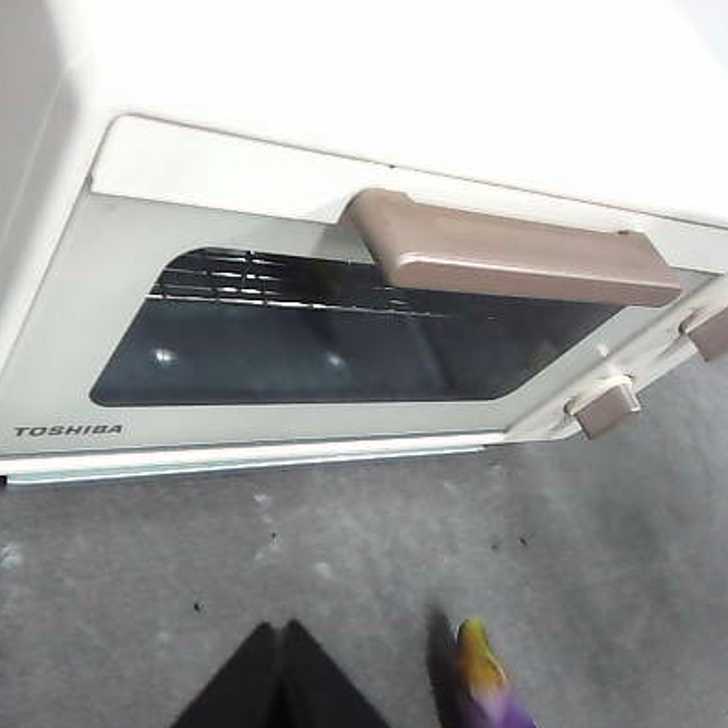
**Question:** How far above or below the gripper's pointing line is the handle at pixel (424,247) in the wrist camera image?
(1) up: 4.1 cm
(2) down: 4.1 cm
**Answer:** 1

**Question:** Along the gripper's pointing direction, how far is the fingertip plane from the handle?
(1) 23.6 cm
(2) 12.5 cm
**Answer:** 2

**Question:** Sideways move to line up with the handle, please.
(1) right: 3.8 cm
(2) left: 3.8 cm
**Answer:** 1

